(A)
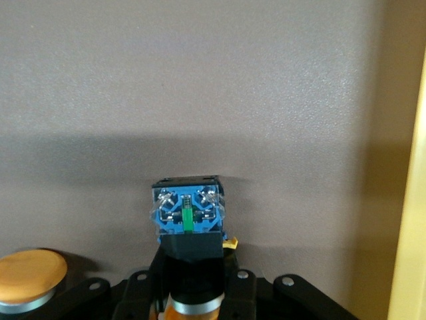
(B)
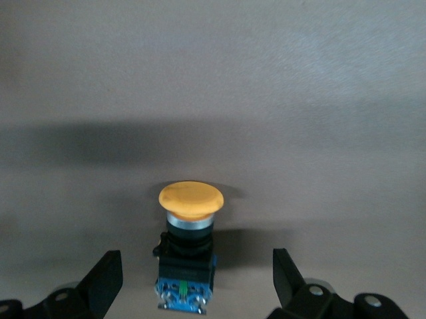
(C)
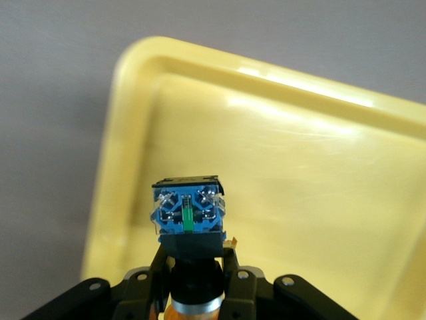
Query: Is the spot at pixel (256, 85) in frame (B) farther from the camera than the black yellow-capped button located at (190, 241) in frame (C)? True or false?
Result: True.
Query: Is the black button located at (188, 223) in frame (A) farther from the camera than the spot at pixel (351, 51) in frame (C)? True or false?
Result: False.
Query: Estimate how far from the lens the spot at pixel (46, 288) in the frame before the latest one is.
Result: 203mm.
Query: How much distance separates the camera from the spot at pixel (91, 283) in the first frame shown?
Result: 108mm.
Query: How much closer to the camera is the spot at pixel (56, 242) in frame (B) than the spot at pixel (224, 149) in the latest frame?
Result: 49mm.
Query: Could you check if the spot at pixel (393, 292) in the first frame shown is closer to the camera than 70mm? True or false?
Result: False.
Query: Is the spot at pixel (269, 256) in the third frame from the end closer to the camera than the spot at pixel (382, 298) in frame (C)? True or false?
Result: True.
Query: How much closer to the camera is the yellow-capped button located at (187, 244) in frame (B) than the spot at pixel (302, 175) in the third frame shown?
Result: 87mm.
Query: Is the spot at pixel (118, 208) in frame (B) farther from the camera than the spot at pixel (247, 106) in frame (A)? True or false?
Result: True.
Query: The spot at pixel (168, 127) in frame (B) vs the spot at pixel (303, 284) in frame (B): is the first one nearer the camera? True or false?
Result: False.
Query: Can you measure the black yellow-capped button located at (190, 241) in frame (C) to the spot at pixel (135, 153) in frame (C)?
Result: 137mm.
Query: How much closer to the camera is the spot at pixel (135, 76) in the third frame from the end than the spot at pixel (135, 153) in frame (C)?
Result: 95mm.
